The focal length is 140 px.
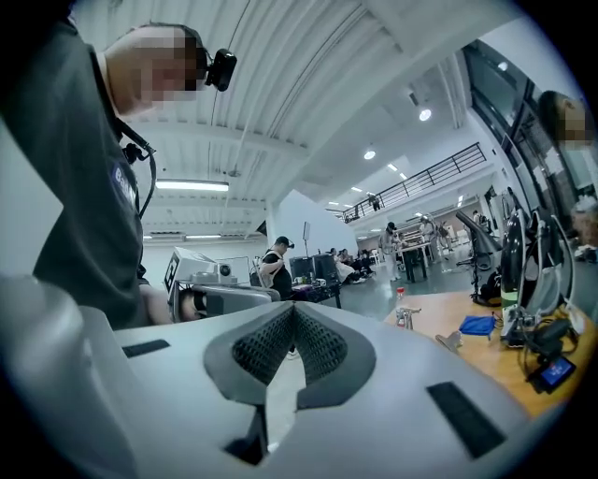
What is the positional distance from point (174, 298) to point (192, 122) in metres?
1.954

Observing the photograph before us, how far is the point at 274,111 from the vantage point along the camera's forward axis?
50.94 inches

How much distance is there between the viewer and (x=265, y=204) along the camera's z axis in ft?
10.796

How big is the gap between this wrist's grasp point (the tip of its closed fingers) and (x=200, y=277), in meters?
0.142

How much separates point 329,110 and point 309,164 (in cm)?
81.2

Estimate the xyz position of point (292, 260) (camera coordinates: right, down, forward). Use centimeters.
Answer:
(-11.7, 53.6, 303.3)

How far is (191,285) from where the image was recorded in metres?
0.153

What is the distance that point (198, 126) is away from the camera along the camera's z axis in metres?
1.145

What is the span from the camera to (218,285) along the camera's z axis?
0.180 m

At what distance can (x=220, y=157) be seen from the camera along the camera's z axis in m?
1.734

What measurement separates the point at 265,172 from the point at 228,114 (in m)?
1.180

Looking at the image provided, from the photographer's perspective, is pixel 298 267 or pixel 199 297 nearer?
pixel 199 297

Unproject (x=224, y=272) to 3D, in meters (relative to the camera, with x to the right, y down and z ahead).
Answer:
(-0.117, 0.059, 0.206)

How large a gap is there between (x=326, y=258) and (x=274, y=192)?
2122mm

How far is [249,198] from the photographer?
3044 mm

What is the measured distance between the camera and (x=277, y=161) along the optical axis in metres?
2.110

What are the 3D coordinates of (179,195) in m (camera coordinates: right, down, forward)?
(-2.327, -0.802, 2.238)

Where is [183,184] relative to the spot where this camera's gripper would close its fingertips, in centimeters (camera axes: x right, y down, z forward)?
(-159.9, -76.9, 148.7)

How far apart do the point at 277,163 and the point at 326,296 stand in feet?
6.888

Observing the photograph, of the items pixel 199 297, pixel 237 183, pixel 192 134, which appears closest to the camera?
pixel 199 297

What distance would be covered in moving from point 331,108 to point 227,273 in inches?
79.32

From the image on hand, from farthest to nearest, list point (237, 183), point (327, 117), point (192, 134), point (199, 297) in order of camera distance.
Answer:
point (237, 183)
point (327, 117)
point (192, 134)
point (199, 297)

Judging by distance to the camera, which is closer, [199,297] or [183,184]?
[199,297]

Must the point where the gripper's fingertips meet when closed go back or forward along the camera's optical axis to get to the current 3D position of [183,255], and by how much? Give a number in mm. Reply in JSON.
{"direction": "forward", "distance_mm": 61}

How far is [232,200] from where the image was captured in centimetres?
285.7

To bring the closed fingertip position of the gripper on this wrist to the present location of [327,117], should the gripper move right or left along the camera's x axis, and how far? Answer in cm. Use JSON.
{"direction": "right", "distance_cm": 37.6}

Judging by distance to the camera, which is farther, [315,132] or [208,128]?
[315,132]
